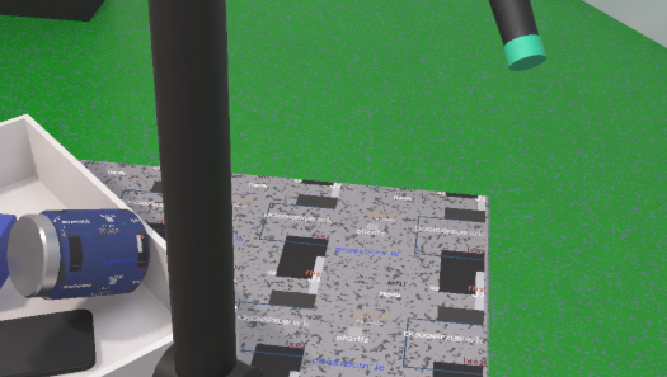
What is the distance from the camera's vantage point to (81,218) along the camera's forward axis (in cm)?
86.5

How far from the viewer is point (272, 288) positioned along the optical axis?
96.0 centimetres

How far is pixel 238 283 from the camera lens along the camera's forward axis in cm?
96.5

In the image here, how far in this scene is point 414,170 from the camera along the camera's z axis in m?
2.65

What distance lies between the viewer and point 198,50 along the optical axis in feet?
1.73

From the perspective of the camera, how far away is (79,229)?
855 mm

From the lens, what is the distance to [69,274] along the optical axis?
84.4 centimetres

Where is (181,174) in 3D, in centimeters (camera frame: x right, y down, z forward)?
(-8.5, -0.8, 56.8)

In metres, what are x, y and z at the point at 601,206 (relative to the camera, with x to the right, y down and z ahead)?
(0.672, 0.045, 2.533)

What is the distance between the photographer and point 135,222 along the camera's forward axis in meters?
0.90

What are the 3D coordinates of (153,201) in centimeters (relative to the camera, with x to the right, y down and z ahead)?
(-18.8, 1.3, 107.0)

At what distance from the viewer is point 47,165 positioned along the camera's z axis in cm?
105.2
